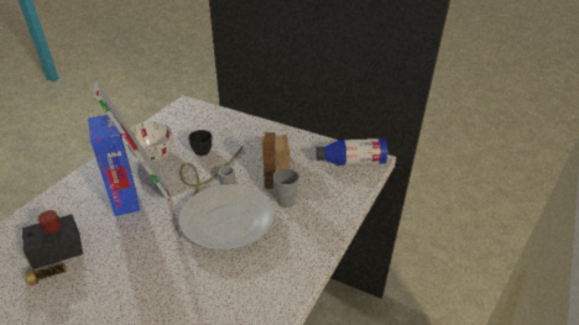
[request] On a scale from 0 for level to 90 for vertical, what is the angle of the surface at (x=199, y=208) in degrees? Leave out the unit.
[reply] 29
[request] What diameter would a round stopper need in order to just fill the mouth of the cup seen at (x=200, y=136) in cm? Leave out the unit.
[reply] 4.8
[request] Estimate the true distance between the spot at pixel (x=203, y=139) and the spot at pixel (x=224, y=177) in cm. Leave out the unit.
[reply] 15.4
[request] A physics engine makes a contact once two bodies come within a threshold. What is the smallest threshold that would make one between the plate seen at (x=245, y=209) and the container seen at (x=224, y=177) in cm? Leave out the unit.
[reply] 2.1
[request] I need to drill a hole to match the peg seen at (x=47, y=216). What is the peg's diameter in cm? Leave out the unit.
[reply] 2.9
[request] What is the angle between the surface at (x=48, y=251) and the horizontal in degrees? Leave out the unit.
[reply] 89
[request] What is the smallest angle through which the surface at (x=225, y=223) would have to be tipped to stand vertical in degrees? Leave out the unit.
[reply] 90
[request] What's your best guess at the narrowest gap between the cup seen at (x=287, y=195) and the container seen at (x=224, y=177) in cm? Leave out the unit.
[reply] 9.4
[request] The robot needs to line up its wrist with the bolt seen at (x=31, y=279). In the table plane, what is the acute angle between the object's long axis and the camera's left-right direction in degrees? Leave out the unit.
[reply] 25
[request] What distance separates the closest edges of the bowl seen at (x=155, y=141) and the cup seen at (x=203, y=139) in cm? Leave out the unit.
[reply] 3.1
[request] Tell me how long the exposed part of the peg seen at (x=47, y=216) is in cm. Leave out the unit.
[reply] 2.5
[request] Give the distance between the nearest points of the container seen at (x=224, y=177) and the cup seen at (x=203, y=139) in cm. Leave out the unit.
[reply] 8.1
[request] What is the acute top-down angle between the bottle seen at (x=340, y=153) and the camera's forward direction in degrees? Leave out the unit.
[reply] 85
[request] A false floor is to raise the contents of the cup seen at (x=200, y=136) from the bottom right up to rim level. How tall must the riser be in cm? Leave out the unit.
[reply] 3.3
